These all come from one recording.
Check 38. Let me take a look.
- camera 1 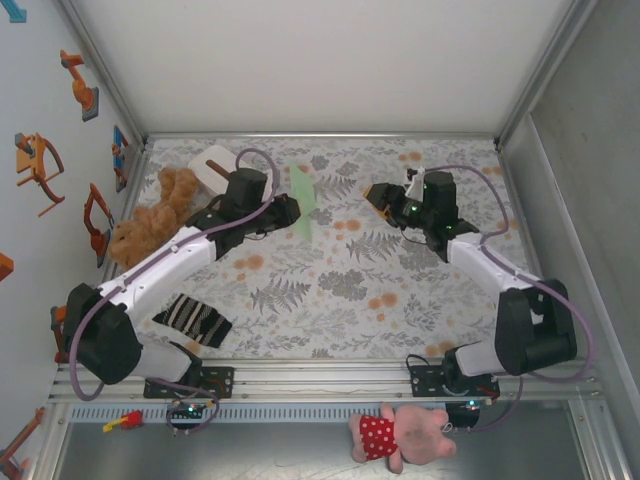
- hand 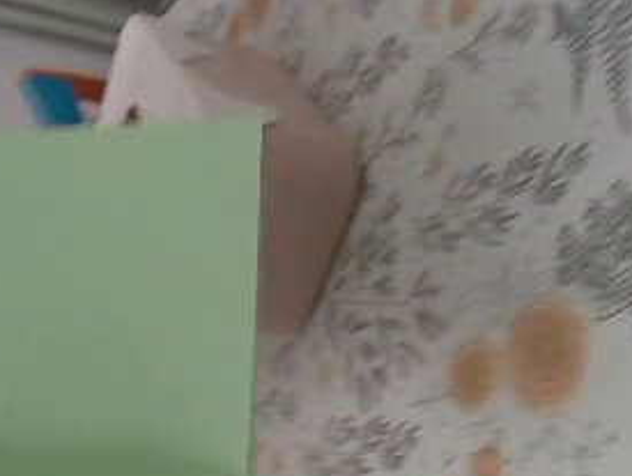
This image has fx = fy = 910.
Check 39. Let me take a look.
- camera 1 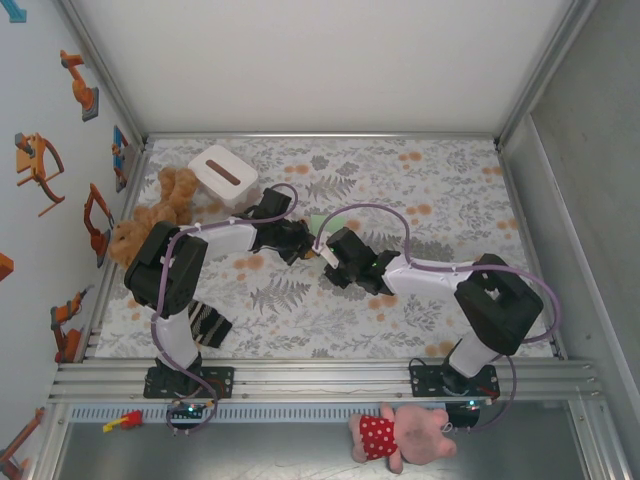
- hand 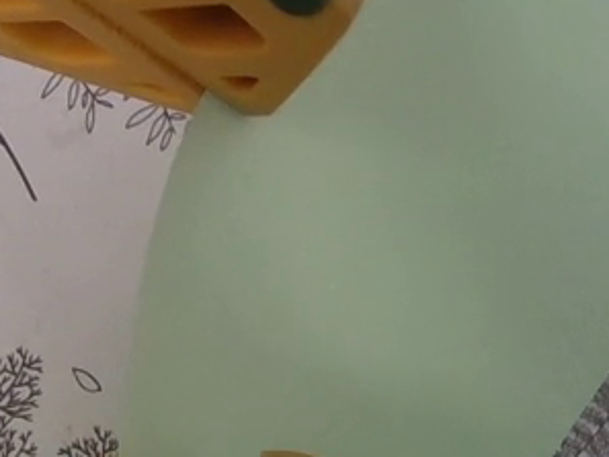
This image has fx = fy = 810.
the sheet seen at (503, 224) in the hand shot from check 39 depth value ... 15.7 cm.
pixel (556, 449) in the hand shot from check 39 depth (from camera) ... 15.7 cm.
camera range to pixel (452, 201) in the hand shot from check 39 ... 15.3 cm.
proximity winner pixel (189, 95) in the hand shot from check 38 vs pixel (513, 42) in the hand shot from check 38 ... Pixel (513, 42) in the hand shot from check 38.
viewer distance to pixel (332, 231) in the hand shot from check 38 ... 46.6 cm.
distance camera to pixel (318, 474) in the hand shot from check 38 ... 46.2 cm.
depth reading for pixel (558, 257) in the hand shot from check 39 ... 16.0 cm.
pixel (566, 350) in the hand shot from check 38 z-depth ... 32.3 cm.
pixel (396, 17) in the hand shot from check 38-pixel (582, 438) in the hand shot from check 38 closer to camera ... Pixel (582, 438) in the hand shot from check 38.
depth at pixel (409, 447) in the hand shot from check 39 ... 14.5 cm.
